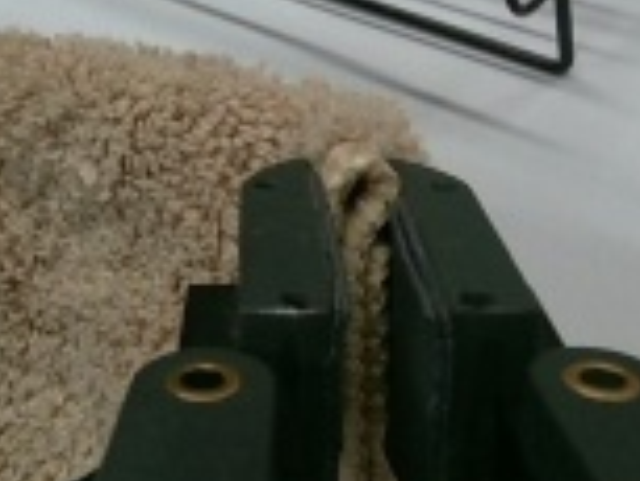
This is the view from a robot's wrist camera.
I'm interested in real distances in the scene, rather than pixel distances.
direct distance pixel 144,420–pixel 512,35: 249mm
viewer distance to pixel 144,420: 64mm
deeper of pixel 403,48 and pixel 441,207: pixel 403,48
